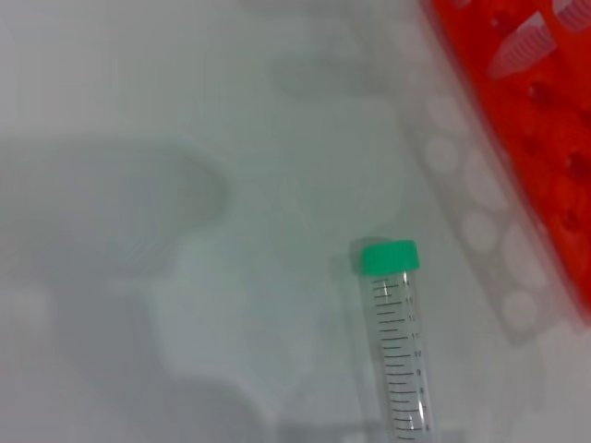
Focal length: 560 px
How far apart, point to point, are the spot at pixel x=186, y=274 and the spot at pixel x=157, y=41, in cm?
Roughly 8.4 centimetres in a straight line.
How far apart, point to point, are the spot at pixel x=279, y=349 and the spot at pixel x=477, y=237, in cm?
Roughly 9.5 centimetres in a straight line.
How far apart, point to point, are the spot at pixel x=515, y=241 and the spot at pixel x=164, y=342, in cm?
Roughly 14.5 centimetres in a straight line.
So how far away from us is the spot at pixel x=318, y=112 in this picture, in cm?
That's 21.7 centimetres.
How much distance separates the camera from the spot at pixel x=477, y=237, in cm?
Its depth is about 22.6 centimetres.
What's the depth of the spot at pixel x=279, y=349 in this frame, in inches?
I'd say 7.4 inches.
